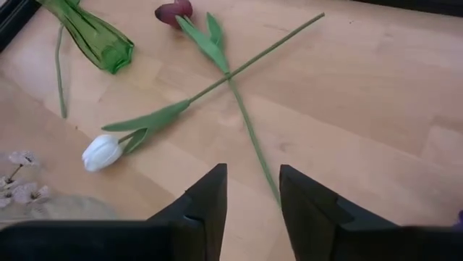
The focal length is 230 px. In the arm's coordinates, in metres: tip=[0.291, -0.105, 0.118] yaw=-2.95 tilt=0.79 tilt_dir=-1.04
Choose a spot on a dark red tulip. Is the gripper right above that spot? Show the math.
Dark red tulip: pixel (174, 11)
Going straight down, the gripper lands at: (287, 198)
Offset right in the picture ≈ -0.126 m
Offset up in the picture ≈ 0.245 m
Picture right, in the arm's axes = (cos(yaw), sin(yaw)) = (cos(-2.95), sin(-2.95)) = (-0.982, -0.190)
Picture up, in the arm's axes = (-sin(yaw), cos(yaw)) = (0.190, -0.982)
Move = offset right × picture right + offset up × picture up = -0.126 × (-0.982, -0.190) + 0.245 × (0.190, -0.982) = (0.170, -0.217) m
Target = tip + move = (0.291, -0.105) + (0.170, -0.217) = (0.461, -0.322) m
Length of the move = √(0.170² + (-0.217)²) = 0.276 m
Lined up (within 0.02 m)? 0.276 ≥ 0.02, so no
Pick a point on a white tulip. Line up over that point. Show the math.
White tulip: pixel (102, 153)
Going straight down, the gripper lands at: (287, 198)
Offset right in the picture ≈ -0.198 m
Offset up in the picture ≈ 0.051 m
Picture right, in the arm's axes = (cos(yaw), sin(yaw)) = (cos(-2.95), sin(-2.95)) = (-0.982, -0.190)
Picture up, in the arm's axes = (-sin(yaw), cos(yaw)) = (0.190, -0.982)
Move = offset right × picture right + offset up × picture up = -0.198 × (-0.982, -0.190) + 0.051 × (0.190, -0.982) = (0.204, -0.012) m
Target = tip + move = (0.291, -0.105) + (0.204, -0.012) = (0.495, -0.117) m
Length of the move = √(0.204² + (-0.012)²) = 0.204 m
Lined up already (within 0.02 m)? 0.204 ≥ 0.02, so no
